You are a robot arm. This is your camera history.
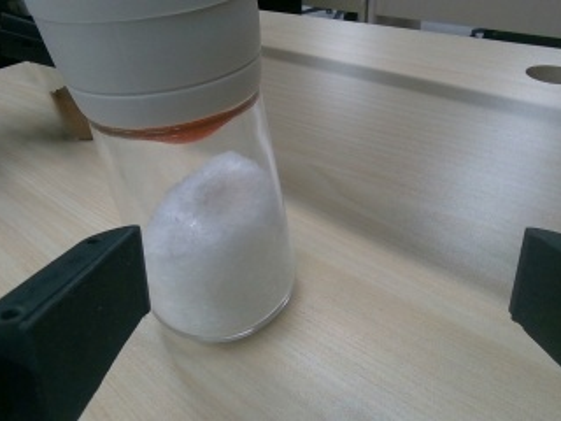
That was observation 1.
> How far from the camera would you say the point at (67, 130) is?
Somewhere near 283 mm.
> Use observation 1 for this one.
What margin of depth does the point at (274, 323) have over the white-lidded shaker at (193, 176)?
Looks like 50 mm.
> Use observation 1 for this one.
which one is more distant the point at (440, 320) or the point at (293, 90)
The point at (293, 90), by depth.
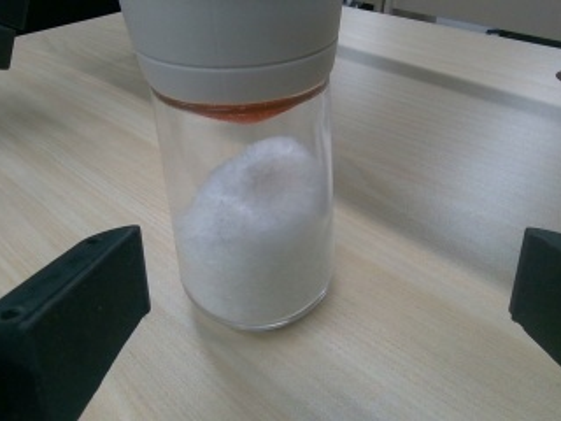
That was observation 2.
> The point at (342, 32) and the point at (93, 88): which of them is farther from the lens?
The point at (342, 32) is the farther one.
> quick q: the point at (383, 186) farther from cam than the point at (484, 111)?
No
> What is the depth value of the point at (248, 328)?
The point at (248, 328) sits about 137 mm away.
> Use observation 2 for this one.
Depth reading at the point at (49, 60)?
360 mm or so.
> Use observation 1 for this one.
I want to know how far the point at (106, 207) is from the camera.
Its depth is about 220 mm.
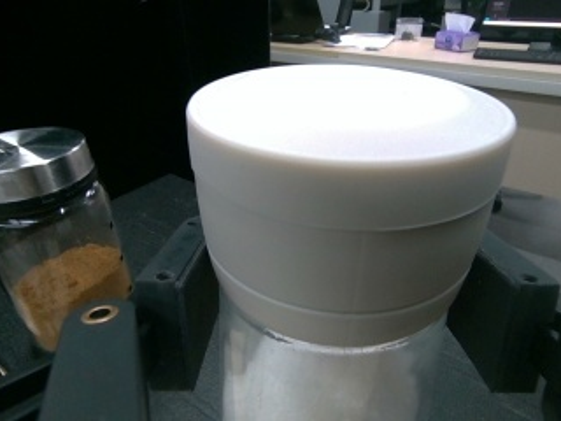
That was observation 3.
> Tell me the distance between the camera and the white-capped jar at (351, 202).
51 mm, roughly.
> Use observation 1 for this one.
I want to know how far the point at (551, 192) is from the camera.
About 200 mm from the camera.
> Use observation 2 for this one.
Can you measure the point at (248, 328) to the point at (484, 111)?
The distance is about 240 mm.
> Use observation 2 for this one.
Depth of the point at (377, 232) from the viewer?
That's 183 mm.
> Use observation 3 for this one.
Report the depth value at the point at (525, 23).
Around 1379 mm.
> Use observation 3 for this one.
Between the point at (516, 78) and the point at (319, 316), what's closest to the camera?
Should be the point at (319, 316).
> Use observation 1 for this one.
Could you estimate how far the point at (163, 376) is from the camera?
Around 140 mm.
